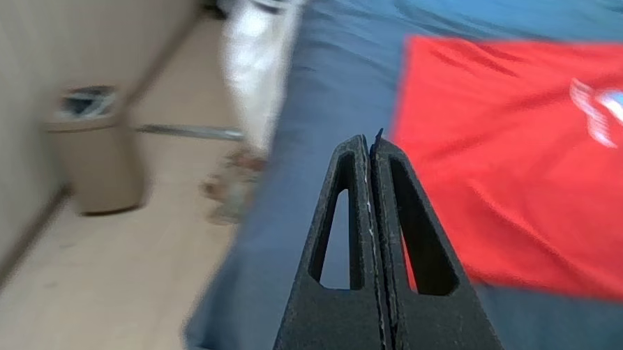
Work out how far point (180,114) is from the garment at (578,176).
(A) 340 mm
(B) 663 mm
(C) 1294 mm
C
Pick the farther one: point (180,114) or point (526,275).
(A) point (526,275)
(B) point (180,114)
B
For my depth test, please say which of the garment at (578,176) and point (316,40) is the farther object.
(A) point (316,40)
(B) the garment at (578,176)
A
Please give distance of point (510,182) from point (316,40).
(A) 699 mm
(B) 102 mm
(C) 194 mm
(D) 368 mm
D
Estimate how far from the lens point (516,341) is.
(A) 380 mm
(B) 265 mm
A
is the camera less than 1900 mm away from point (213,146)
(A) No
(B) Yes
B
dist point (603,128) to point (213,146)?
(A) 2099 mm
(B) 1062 mm
B
